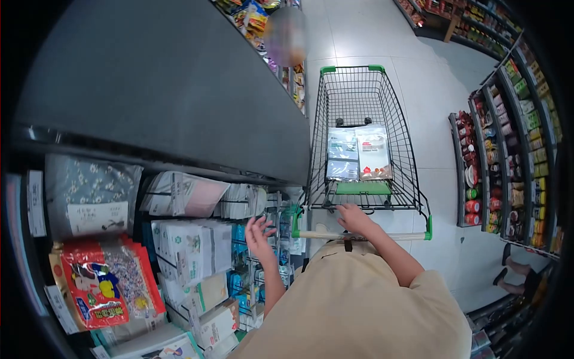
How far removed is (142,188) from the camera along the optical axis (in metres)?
0.528

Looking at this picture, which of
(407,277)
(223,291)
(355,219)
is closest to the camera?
(407,277)

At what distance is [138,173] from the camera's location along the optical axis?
0.312 m

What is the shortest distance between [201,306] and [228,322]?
18.6 centimetres

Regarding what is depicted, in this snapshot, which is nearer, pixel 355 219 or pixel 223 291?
pixel 355 219

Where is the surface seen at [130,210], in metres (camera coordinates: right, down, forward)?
(-0.384, 0.062, 0.319)

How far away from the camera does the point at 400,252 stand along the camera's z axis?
39.7cm

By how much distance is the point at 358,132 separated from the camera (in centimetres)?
104.4

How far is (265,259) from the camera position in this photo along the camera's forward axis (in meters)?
0.477

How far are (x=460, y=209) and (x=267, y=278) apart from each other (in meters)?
1.670

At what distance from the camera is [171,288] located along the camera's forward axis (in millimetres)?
446

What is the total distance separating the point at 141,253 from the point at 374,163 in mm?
1137

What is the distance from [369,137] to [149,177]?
1143 millimetres

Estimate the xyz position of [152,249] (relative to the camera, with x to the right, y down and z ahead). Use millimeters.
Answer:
(-491, 234, 497)

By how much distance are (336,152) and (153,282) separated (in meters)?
1.068

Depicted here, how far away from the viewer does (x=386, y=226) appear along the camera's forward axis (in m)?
1.469

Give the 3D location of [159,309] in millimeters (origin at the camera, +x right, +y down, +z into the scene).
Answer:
(-298, 291, 269)

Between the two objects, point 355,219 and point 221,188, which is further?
point 221,188

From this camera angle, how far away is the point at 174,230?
1.453 ft

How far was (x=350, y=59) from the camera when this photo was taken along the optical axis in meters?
1.615

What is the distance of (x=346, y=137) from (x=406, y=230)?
101.3cm

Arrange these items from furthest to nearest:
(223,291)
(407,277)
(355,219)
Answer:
(223,291)
(355,219)
(407,277)
